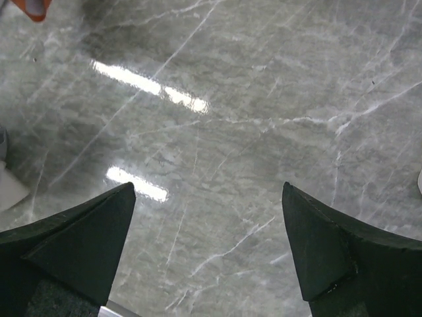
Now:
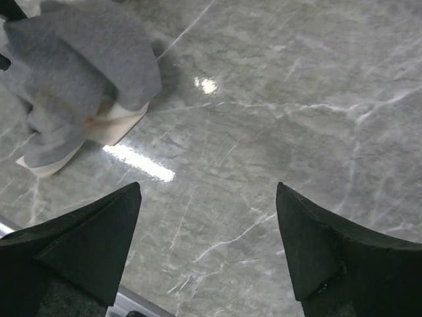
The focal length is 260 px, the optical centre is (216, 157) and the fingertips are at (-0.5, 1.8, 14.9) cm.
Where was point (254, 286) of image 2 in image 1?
[251, 297]
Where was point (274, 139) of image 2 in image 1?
[261, 152]
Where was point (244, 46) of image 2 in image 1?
[228, 67]
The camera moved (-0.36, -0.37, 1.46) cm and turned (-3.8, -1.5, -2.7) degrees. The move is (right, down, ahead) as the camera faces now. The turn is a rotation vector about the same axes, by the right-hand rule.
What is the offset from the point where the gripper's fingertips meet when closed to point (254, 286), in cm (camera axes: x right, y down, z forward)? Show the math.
Same point in image 1: (251, 297)
Lens distortion: small
Corrected for the turn = (251, 297) rotated by (3.8, 1.5, 2.7) degrees = (251, 278)
Shift in y = 278 - 286 = -8 px, too small to triangulate
Estimated depth ≈ 31.8 cm
Right of the camera ≈ 4.8 cm
Down from the camera ≈ 15.9 cm
From the fingertips = (right, down, depth) - fingertips = (4.8, 15.9, 31.8) - (-0.5, 1.8, 14.9) = (5.3, 14.1, 16.9) cm
If I closed now, would that point be between the fingertips? no
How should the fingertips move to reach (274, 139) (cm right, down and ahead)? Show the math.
Same point in image 1: (261, 152)
Lens distortion: small
Corrected for the turn = (261, 152) rotated by (3.8, 1.5, 2.7) degrees = (269, 137)
Shift in x = 269 - 274 = -5 px, too small to triangulate
Estimated depth ≈ 30.2 cm
Right of the camera = (x - centre x) · depth / focal length = (274 - 216) · 30.2 / 260 = 6.7 cm
Down from the camera = (y - centre y) · depth / focal length = (139 - 157) · 30.2 / 260 = -2.1 cm
From the fingertips = (right, down, depth) - fingertips = (6.7, -2.1, 30.2) - (-0.5, 1.8, 14.9) = (7.2, -3.9, 15.3) cm
If I closed now, would that point be between the fingertips? no
